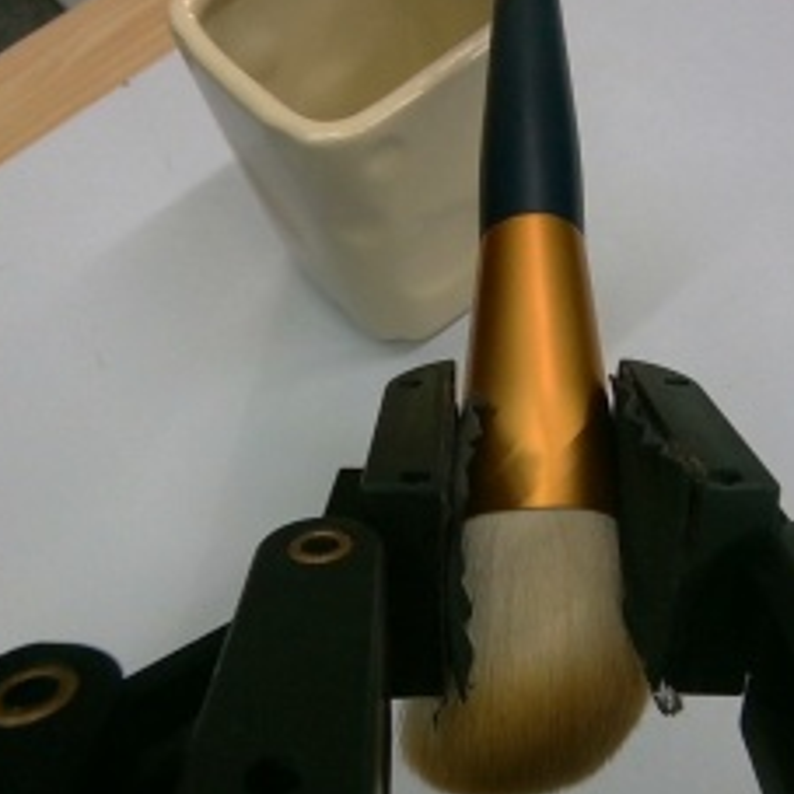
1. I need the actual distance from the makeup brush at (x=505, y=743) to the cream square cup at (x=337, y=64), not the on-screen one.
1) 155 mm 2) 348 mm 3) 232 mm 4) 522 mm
3
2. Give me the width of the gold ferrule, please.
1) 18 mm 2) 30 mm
1
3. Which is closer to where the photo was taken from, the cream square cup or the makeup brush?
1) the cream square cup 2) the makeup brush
2
